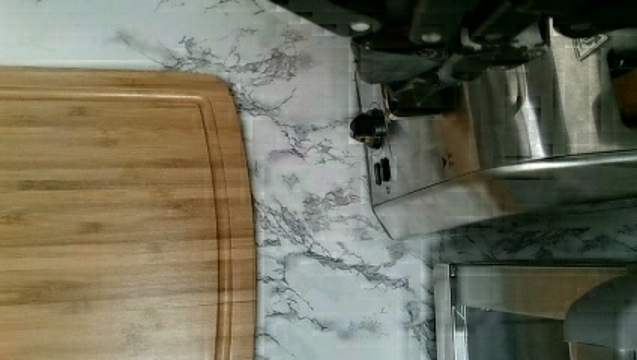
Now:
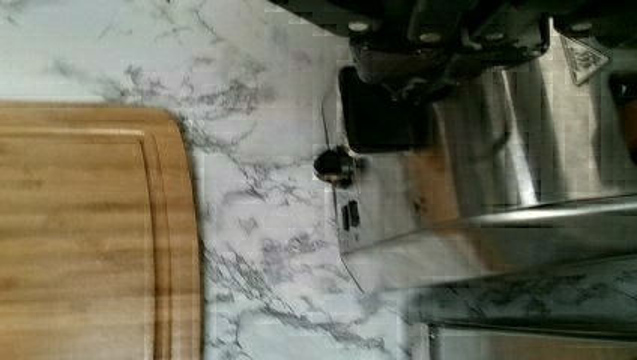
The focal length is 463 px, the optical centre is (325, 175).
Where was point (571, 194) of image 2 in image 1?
[572, 149]
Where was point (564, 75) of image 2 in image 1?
[569, 51]
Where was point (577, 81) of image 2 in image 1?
[580, 56]
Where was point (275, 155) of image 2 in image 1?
[312, 118]
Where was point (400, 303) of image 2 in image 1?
[423, 250]
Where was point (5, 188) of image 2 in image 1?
[86, 146]
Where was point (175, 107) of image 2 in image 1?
[224, 74]
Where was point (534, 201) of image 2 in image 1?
[542, 155]
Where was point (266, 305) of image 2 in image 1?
[308, 249]
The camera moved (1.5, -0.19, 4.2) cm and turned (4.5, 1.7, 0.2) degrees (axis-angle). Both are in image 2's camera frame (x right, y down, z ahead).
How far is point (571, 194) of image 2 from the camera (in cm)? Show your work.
Same point in image 1: (572, 149)
Lens distortion: small
Corrected for the turn = (572, 149) rotated by (-4.5, -1.7, -0.2) degrees = (554, 185)
Disparity in x = 554 − 571 = -17 px
Pixels from centre = 554 − 325 = 229 px
Depth = (focal length × move right − pixels from centre × move ahead) / disparity = (463 × 1.5 − 229 × 4.2) / (-17) = (694.5 − 961.8) / (-17) = -267.3 / (-17) = 15.7 cm
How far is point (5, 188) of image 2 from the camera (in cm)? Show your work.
Same point in image 1: (86, 146)
Lens distortion: small
Corrected for the turn = (86, 146) rotated by (-4.5, -1.7, -0.2) degrees = (69, 183)
Disparity in x = 69 − 5 = 64 px
Pixels from centre = 69 − 325 = -256 px
Depth = (focal length × move right − pixels from centre × move ahead) / disparity = (463 × 1.5 − (-256) × 4.2) / 64 = (694.5 − (-1075.2)) / 64 = 1769.7 / 64 = 27.7 cm
